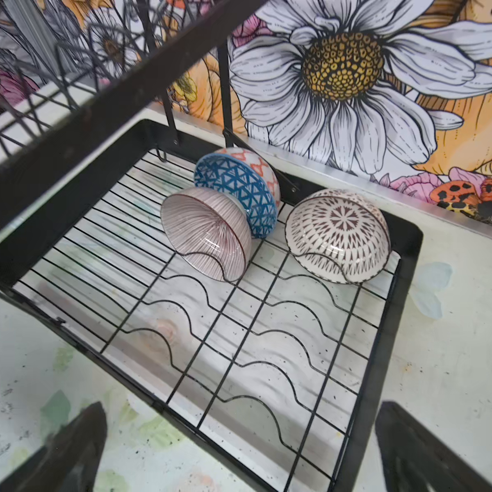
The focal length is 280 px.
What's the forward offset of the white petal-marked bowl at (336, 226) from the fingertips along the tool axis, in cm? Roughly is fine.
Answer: Approx. 26 centimeters.
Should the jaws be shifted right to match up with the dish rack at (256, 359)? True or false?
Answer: True.
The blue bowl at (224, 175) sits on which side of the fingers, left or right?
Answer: Left.
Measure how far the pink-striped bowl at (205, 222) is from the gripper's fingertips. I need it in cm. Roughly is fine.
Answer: Approx. 27 centimeters.
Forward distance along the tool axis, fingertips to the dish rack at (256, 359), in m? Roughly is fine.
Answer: Approx. 0.15 meters.
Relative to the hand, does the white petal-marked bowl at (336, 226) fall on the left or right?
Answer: Right.
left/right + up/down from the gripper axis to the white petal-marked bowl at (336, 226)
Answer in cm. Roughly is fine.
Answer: 12 centimeters right, then 3 centimeters down.
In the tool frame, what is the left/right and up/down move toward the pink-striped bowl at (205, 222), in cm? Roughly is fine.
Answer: 4 centimeters left, then 3 centimeters down.
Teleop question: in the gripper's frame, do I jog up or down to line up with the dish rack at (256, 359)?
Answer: Down.
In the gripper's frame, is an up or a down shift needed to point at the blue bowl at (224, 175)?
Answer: Up.
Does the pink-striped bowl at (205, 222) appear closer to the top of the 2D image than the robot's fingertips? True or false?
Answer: True.
